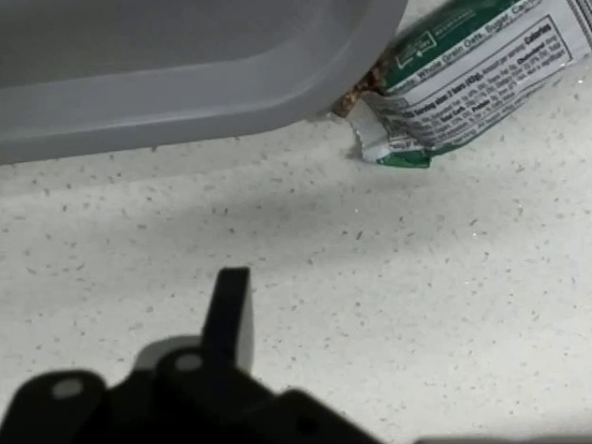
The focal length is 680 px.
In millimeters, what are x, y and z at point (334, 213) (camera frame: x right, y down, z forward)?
(16, -4, 277)

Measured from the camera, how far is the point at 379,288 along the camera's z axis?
0.305 metres

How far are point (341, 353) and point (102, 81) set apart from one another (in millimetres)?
171

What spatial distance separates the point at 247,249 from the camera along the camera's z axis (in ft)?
0.933

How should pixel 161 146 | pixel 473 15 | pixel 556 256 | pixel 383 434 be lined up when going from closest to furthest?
1. pixel 473 15
2. pixel 161 146
3. pixel 556 256
4. pixel 383 434

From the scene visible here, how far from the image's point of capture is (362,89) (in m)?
0.230

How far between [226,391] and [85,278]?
19.7 cm

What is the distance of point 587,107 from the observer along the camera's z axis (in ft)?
0.842

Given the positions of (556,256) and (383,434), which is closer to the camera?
(556,256)

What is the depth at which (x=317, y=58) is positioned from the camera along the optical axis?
0.223 m

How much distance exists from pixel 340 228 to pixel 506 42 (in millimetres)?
103

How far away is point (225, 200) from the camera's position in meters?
0.268

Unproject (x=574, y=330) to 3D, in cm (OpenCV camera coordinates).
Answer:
(13.6, 5.3, 33.3)

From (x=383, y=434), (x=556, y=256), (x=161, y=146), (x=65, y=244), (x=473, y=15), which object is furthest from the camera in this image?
(x=383, y=434)

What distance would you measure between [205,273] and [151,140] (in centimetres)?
7.9

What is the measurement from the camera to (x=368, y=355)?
0.331 metres

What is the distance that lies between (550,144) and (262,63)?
0.119m

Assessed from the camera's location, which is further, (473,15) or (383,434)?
(383,434)

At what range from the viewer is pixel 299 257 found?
0.289 m

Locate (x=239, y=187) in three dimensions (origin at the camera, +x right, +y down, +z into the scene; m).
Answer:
(-0.022, -0.013, 0.265)

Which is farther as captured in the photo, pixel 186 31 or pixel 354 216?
pixel 354 216

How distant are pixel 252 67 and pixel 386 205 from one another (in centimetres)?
8.3

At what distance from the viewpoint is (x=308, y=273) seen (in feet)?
0.969
